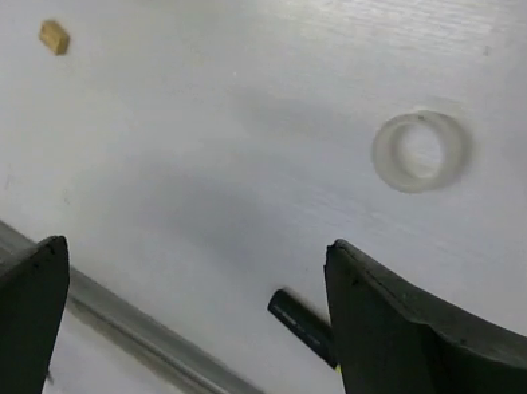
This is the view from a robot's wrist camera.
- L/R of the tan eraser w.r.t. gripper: Left.
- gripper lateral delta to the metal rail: 35 mm left.
